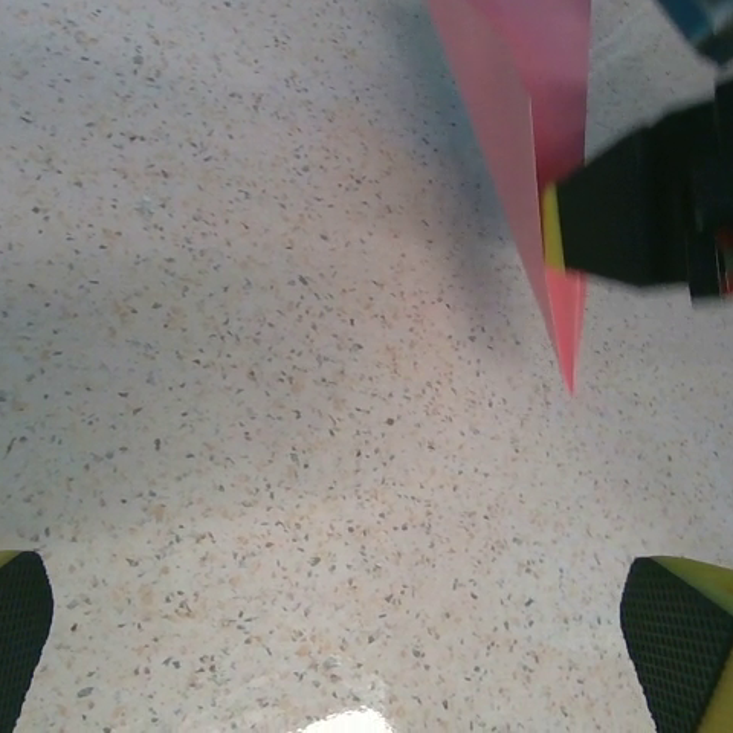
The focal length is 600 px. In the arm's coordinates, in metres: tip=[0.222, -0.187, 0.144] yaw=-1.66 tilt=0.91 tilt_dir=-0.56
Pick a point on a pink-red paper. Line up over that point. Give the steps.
Pink-red paper: pixel (512, 67)
Where the gripper would land: (142, 568)
Offset right in the picture ≈ 0.120 m
Offset up in the picture ≈ 0.207 m
Picture right, in the arm's axes = (cos(yaw), sin(yaw)) = (cos(-1.66), sin(-1.66)) = (-0.089, -0.996)
Picture up, in the arm's axes = (-sin(yaw), cos(yaw)) = (0.996, -0.089)
Move = offset right × picture right + offset up × picture up = 0.120 × (-0.089, -0.996) + 0.207 × (0.996, -0.089) = (0.195, -0.138) m
Goal = tip + move = (0.222, -0.187) + (0.195, -0.138) = (0.417, -0.325) m
Length of the move = √(0.195² + (-0.138)²) = 0.239 m
Lined up before moving (within 0.02 m)? 0.239 ≥ 0.02, so no
